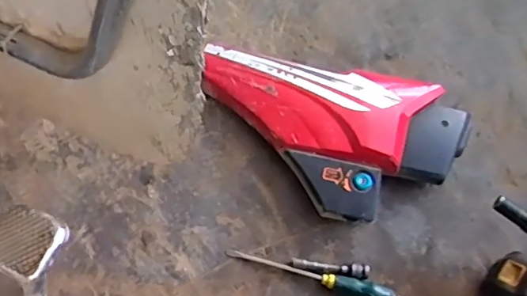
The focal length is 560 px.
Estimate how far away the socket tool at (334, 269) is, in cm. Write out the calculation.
Opposite edges: (290, 265), (370, 271)
True span across the line of sight ~ 11.7 cm
Apparent span = sqrt((370 - 290)**2 + (271 - 265)**2) = 80 px
Distance from the camera = focal length * true span / apparent span = 560 * 11.7 / 80 = 81.9 cm
